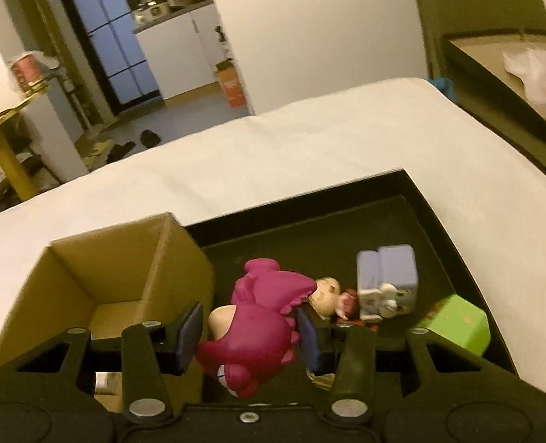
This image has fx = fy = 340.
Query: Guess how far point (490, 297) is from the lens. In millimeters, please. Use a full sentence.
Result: The z-distance from the camera to point (490, 297) is 231mm.
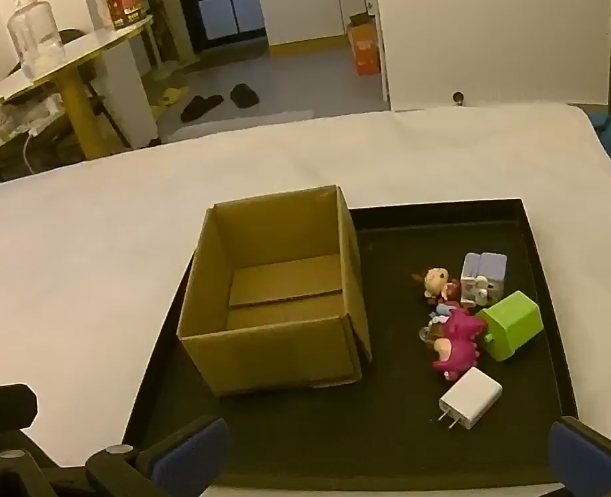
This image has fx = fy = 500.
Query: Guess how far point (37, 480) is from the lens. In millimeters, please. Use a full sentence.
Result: The z-distance from the camera to point (37, 480) is 69mm.
